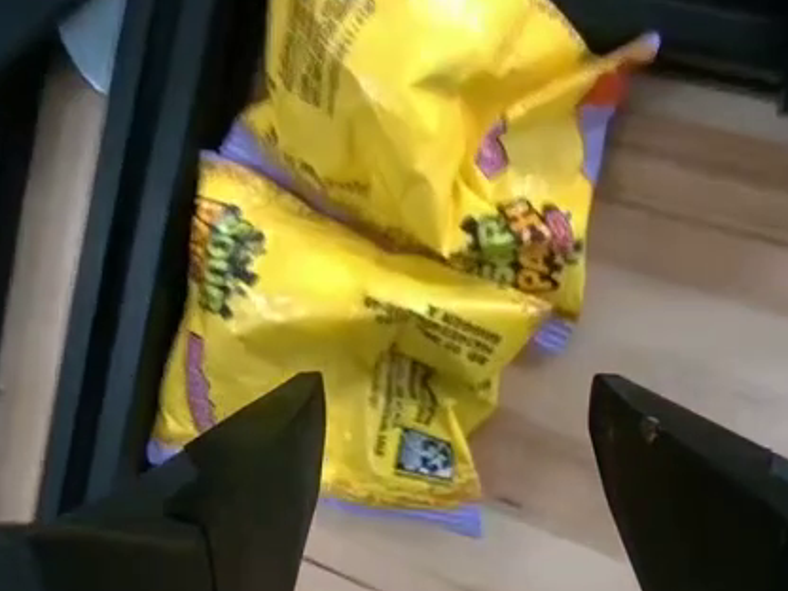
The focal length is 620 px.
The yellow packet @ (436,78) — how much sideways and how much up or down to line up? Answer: left 0.6 cm; up 5.5 cm
